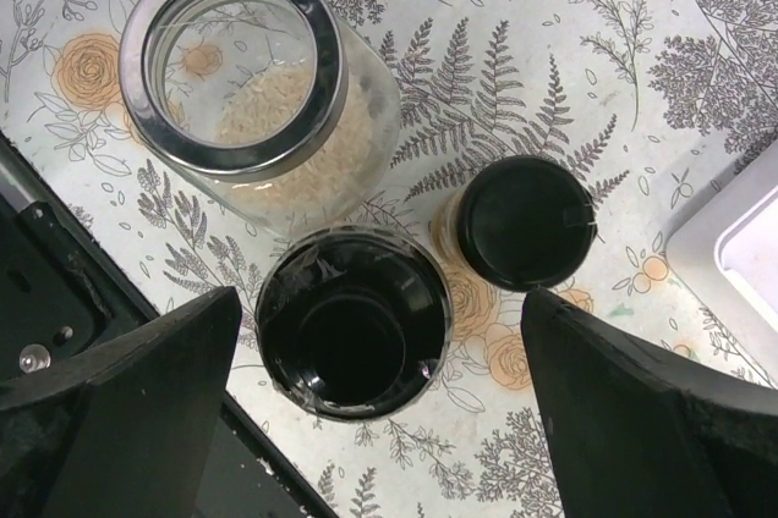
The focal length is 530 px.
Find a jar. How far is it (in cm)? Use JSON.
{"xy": [261, 91], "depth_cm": 25.3}
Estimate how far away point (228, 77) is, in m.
0.263
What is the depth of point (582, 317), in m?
0.114
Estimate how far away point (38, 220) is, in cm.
26.2
